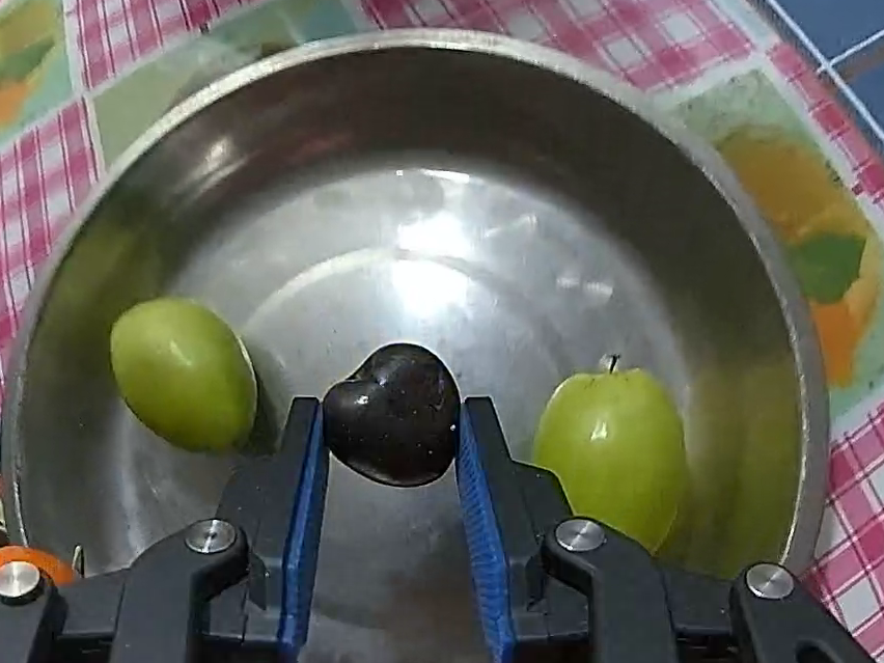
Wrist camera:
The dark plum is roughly 2.6 centimetres across.
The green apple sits 12.9 centimetres from the camera.
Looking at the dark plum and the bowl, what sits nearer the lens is the dark plum.
